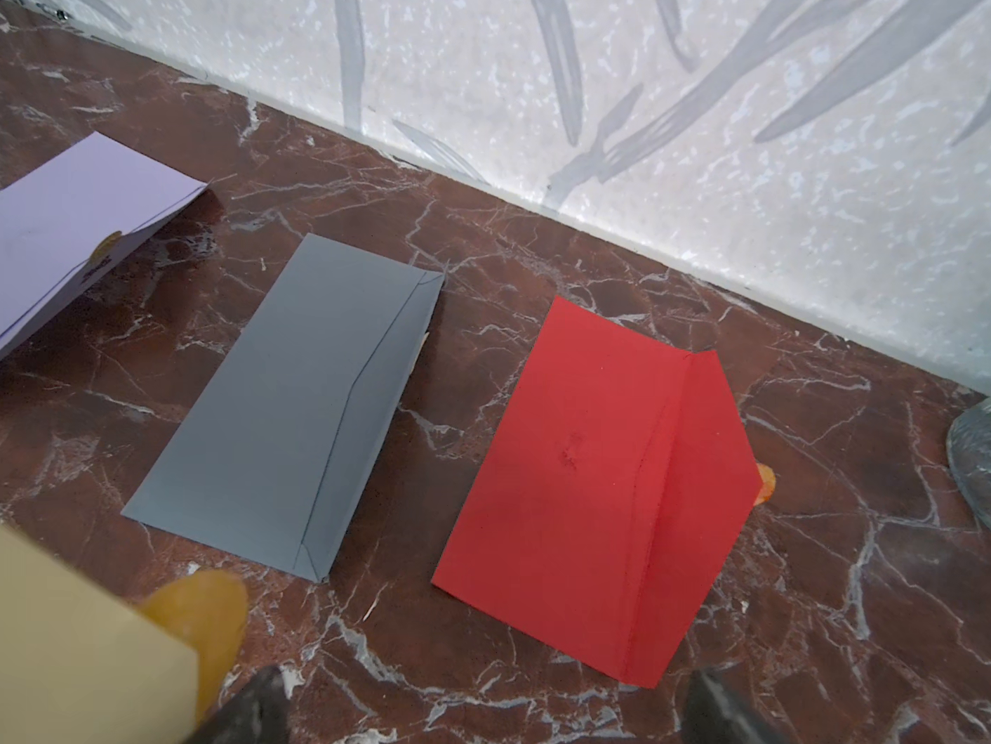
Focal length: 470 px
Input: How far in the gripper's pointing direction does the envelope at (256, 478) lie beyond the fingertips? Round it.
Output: The forward distance from the fingertips along the approach axis to the envelope at (256, 478) is 16 cm.
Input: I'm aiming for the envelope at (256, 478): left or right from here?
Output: Compared with the jaws, the envelope at (256, 478) is off to the left.
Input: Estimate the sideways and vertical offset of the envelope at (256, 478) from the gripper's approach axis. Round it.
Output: The alignment correction needed for the envelope at (256, 478) in the gripper's own frame is 13 cm left and 6 cm down.
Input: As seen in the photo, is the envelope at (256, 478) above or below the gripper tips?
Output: In the photo, the envelope at (256, 478) is above the gripper tips.
